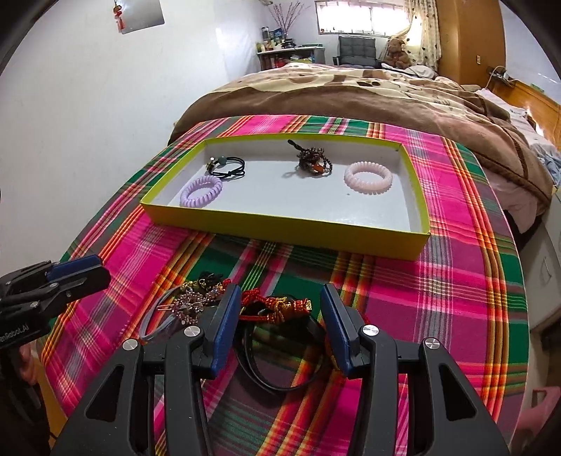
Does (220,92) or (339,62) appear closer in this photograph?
(220,92)

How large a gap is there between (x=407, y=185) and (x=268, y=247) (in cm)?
15.4

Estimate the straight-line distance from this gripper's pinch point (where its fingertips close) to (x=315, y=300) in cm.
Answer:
3.0

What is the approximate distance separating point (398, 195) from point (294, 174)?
0.119 meters

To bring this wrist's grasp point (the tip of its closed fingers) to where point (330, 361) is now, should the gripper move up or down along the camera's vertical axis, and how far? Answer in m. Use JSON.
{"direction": "down", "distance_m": 0.041}

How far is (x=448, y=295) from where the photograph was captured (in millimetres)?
123

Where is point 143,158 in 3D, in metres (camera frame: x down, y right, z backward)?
(-0.544, -0.956, -1.233)

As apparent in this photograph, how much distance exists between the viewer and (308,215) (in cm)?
19.6

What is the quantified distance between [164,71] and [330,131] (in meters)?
1.604

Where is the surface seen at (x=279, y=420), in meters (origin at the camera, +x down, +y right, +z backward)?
(0.109, 0.000, -0.092)

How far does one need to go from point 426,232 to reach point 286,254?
0.111 meters

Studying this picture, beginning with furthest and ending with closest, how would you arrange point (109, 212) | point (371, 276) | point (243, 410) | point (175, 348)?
point (109, 212), point (371, 276), point (243, 410), point (175, 348)

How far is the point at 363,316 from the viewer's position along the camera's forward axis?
0.424 feet

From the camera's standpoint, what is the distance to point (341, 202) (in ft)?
0.659

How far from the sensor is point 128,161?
1130mm

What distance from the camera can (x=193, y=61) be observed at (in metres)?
1.265

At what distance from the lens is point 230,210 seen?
0.216 meters

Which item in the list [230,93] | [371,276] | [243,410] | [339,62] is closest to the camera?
[243,410]

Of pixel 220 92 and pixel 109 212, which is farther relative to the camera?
pixel 220 92

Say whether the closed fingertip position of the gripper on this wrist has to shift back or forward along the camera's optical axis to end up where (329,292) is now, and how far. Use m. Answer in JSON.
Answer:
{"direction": "back", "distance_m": 0.025}

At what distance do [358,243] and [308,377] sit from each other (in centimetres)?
9.9

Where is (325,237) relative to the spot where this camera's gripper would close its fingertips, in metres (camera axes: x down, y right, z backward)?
(-0.035, 0.034, -0.028)

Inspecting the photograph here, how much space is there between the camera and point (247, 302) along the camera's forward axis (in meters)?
0.125

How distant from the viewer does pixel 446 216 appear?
0.561ft

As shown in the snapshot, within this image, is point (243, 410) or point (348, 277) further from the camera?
point (348, 277)

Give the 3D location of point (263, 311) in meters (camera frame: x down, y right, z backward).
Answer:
(0.044, -0.009, -0.121)

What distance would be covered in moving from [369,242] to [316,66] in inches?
72.77
